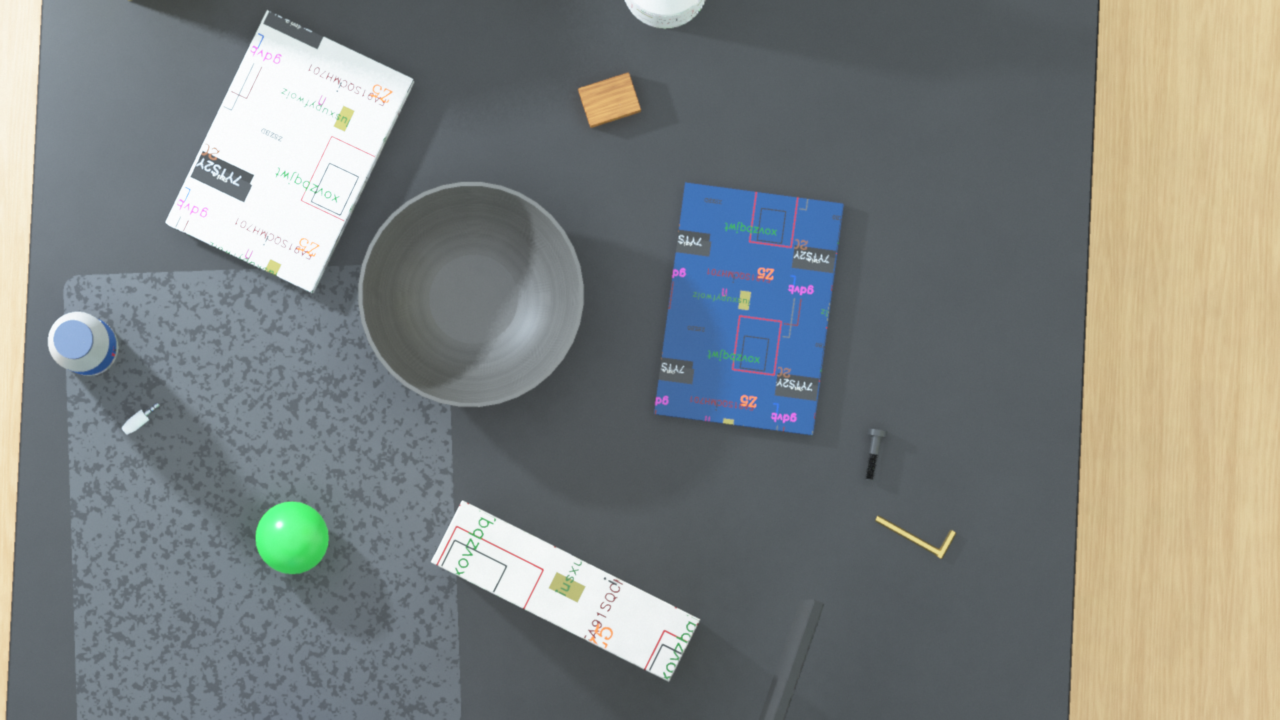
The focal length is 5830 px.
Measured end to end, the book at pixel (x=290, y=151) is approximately 0.18 m.
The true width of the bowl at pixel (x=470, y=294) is 0.17 m.
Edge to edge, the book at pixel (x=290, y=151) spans 0.13 m.
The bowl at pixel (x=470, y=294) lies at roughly 4.60 m from the camera.
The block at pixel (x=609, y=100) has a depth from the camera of 4.59 m.
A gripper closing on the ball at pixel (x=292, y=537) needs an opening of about 0.06 m.
